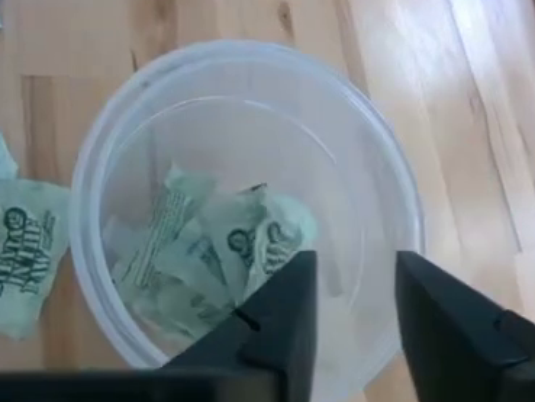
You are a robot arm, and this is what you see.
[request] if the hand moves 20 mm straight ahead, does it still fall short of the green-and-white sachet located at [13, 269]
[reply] Yes.
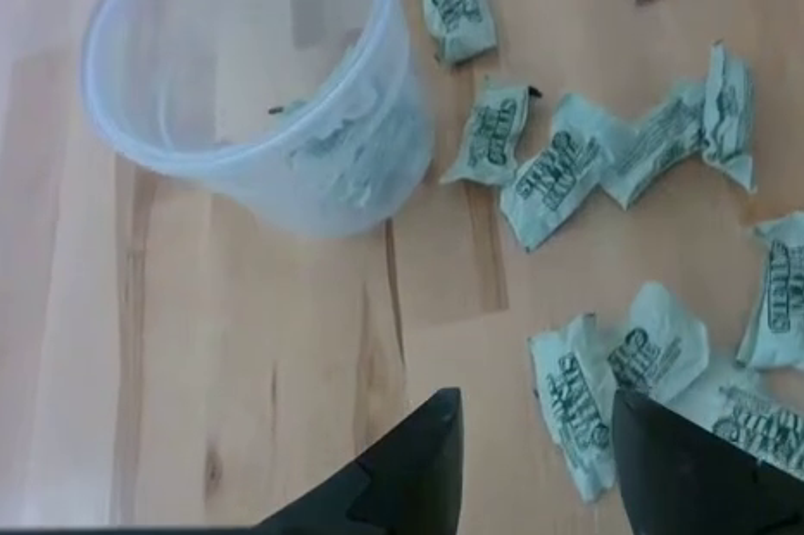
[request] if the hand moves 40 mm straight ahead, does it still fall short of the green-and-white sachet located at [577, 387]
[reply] Yes.
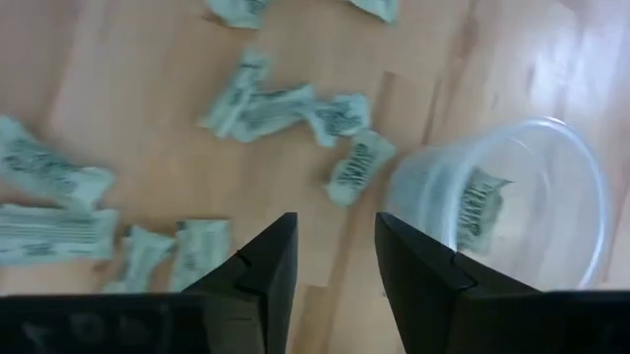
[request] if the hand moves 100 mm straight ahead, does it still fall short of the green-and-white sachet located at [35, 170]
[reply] No.
